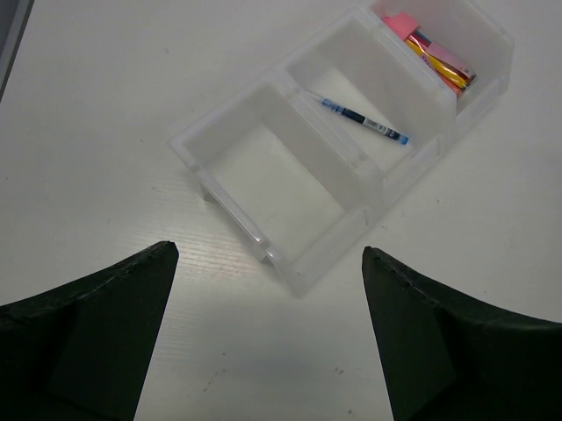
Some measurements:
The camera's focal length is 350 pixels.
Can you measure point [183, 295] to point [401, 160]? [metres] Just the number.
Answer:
0.288
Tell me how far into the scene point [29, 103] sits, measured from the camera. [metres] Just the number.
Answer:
0.364
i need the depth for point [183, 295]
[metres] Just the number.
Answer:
0.346
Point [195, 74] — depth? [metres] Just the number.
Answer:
0.397
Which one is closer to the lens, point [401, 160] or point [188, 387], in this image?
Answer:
point [188, 387]
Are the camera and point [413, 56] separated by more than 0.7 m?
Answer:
No
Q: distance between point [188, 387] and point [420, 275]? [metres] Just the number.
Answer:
0.298
